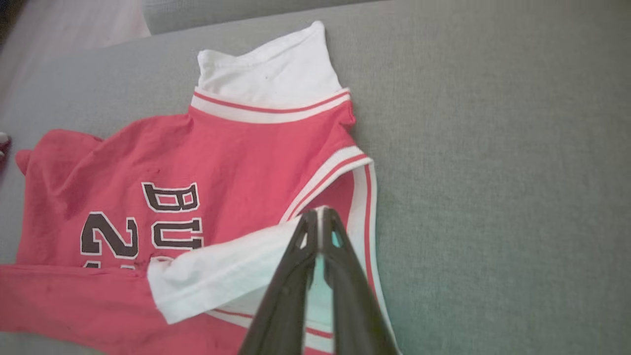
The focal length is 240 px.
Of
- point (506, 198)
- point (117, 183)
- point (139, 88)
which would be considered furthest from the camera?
point (139, 88)

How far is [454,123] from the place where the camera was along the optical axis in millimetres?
188

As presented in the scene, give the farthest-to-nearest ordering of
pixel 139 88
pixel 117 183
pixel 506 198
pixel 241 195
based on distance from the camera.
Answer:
pixel 139 88, pixel 117 183, pixel 241 195, pixel 506 198

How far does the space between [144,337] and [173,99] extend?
0.777 feet

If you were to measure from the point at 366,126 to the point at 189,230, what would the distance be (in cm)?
17.4

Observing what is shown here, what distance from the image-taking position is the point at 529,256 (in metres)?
0.154

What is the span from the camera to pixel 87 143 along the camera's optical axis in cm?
24.6

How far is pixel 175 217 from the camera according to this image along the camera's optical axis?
0.216 metres

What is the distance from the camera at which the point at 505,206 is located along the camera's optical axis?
0.165 meters

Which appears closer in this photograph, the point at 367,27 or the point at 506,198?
the point at 506,198

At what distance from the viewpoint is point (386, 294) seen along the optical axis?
6.63 inches

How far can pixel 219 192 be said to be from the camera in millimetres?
208

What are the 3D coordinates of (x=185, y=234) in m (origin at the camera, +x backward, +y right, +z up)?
(-0.209, -0.113, -0.033)

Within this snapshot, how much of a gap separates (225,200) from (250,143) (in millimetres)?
54

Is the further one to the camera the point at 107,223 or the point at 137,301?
the point at 107,223

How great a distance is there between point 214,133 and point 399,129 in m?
0.162

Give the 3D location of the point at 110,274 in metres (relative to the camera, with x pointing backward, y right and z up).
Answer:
(-0.196, -0.171, -0.065)

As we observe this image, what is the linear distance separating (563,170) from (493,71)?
9.5cm

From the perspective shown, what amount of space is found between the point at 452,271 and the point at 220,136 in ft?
0.699

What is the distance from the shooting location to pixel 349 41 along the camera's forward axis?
0.240 m

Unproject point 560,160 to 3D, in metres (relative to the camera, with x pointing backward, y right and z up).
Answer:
(-0.164, 0.172, 0.026)

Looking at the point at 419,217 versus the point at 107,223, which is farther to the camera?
the point at 107,223

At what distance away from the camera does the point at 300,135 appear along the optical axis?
7.98 inches
